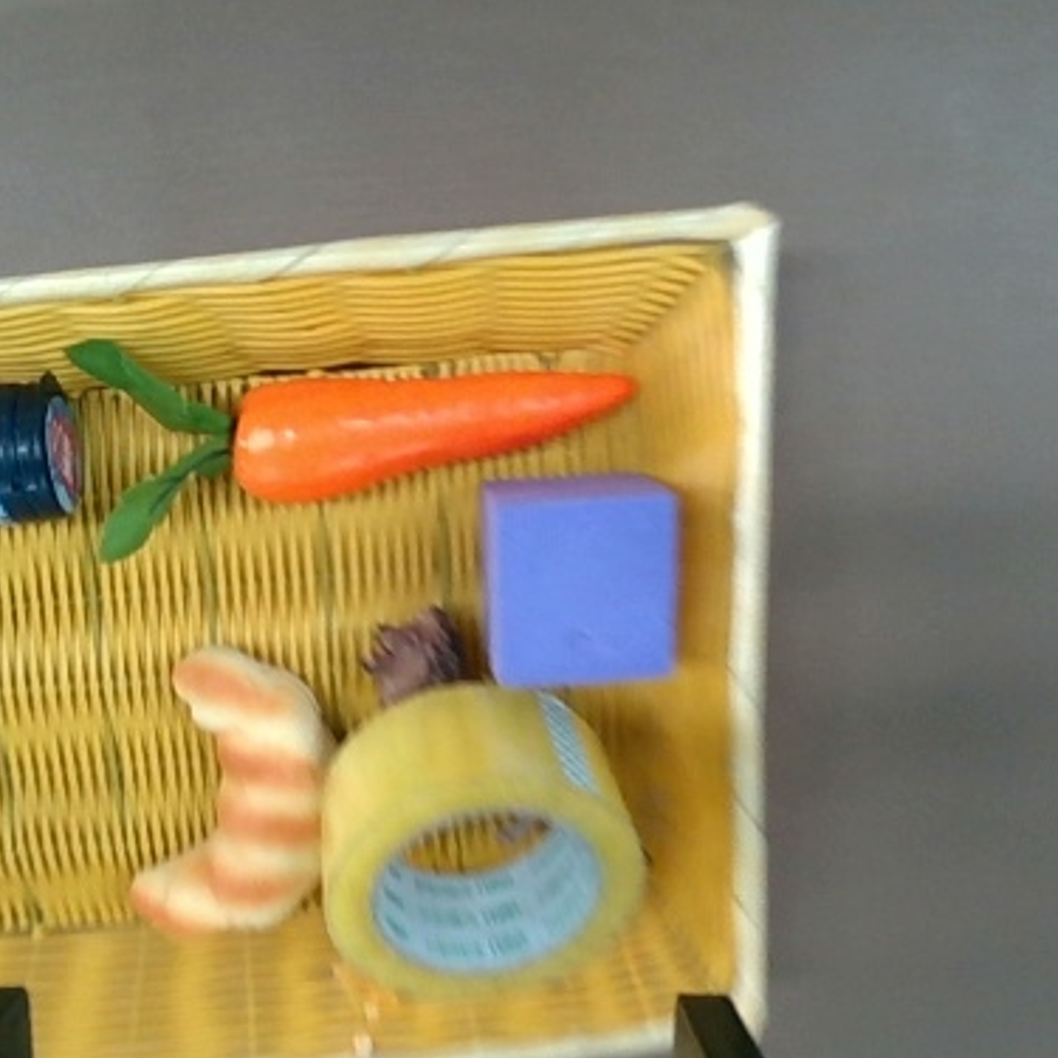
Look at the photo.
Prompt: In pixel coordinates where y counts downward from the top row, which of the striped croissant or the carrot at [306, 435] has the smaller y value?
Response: The carrot.

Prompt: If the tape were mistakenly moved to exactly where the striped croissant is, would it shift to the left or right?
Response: Left.

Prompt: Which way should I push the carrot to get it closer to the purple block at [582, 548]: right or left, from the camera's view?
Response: Right.

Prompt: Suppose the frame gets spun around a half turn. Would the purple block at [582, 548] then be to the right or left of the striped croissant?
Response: Left.

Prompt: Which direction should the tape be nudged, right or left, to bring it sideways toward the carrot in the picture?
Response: Left.

